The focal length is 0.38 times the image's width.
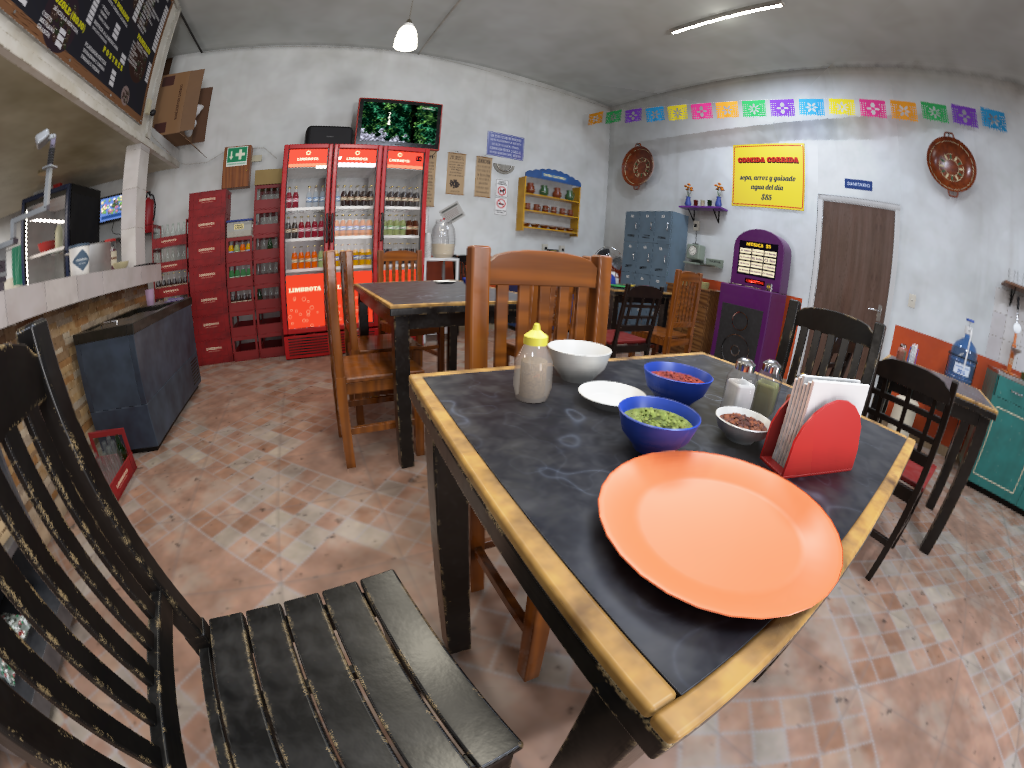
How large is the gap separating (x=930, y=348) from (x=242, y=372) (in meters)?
6.129

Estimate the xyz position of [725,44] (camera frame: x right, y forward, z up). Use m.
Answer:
(2.129, 2.354, 3.386)

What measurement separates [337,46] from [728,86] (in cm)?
451.2

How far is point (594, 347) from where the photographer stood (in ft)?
2.362

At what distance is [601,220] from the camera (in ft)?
17.495

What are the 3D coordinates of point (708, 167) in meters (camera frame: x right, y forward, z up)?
(2.335, 3.674, 2.573)

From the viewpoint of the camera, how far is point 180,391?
199.0 centimetres

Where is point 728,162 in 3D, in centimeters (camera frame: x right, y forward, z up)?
(247.8, 342.6, 253.5)

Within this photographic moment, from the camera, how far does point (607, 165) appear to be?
506.8cm

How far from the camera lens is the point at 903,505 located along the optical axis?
4.386ft

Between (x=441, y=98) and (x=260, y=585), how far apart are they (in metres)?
4.860

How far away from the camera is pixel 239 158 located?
2.737 meters

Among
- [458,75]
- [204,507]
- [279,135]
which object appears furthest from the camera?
[458,75]

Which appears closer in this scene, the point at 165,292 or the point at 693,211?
the point at 165,292

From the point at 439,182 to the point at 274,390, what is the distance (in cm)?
298.5

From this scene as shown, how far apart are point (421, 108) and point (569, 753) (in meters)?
4.612

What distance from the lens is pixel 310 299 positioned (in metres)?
3.201

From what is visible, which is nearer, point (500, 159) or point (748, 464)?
point (748, 464)

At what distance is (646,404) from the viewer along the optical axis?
484mm

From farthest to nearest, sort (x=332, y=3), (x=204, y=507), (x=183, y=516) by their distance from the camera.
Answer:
(x=332, y=3) > (x=204, y=507) > (x=183, y=516)

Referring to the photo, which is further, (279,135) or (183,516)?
(279,135)

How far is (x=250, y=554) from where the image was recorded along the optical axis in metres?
1.074

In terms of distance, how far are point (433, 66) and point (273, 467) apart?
15.013ft
